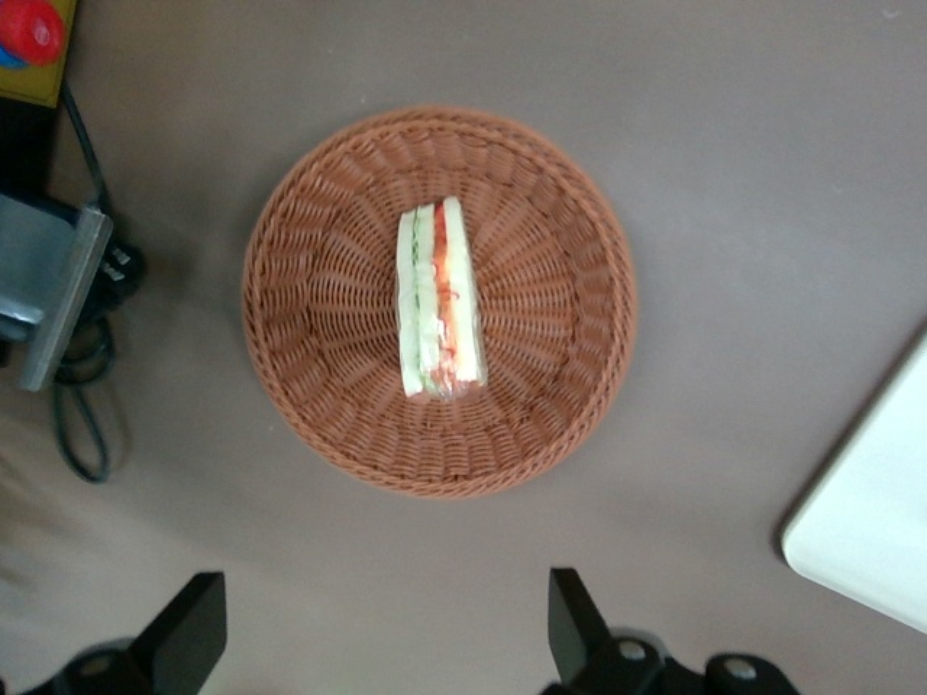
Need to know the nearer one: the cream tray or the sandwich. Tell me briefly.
That's the sandwich.

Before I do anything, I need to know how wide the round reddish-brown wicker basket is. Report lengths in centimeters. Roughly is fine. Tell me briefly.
Best guess: 29 centimetres.

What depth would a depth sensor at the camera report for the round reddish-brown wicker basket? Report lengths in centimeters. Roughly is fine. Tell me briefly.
Roughly 45 centimetres from the viewpoint.

